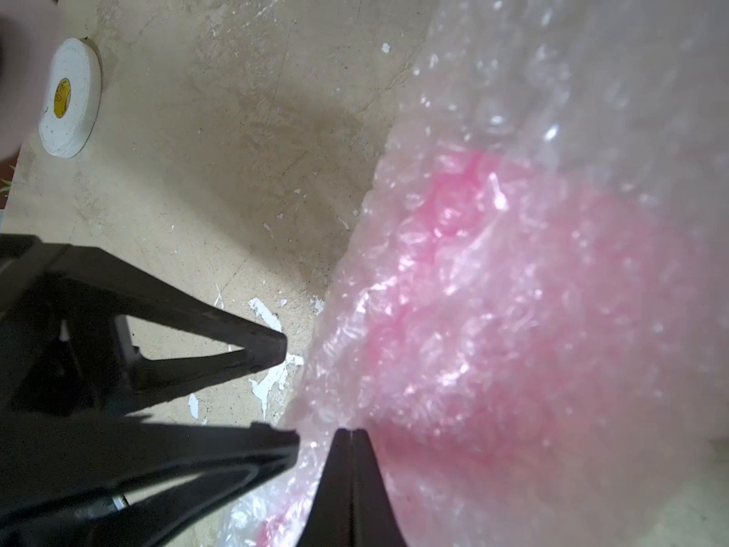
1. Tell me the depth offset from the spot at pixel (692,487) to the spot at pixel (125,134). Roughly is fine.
Relative to the spot at pixel (692,487), the spot at pixel (125,134) is further back by 0.16 meters.
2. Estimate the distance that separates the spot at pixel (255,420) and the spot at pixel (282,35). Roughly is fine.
The spot at pixel (282,35) lies at a distance from the spot at pixel (255,420) of about 0.25 meters.
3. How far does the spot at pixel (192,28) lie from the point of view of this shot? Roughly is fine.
From the lens, the spot at pixel (192,28) is about 0.25 meters away.
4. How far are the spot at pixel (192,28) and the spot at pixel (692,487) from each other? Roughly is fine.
The spot at pixel (692,487) lies at a distance from the spot at pixel (192,28) of about 0.40 meters.
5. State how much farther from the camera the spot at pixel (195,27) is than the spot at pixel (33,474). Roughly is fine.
The spot at pixel (195,27) is farther from the camera than the spot at pixel (33,474) by 0.19 meters.
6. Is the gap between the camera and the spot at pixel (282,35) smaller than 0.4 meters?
Yes
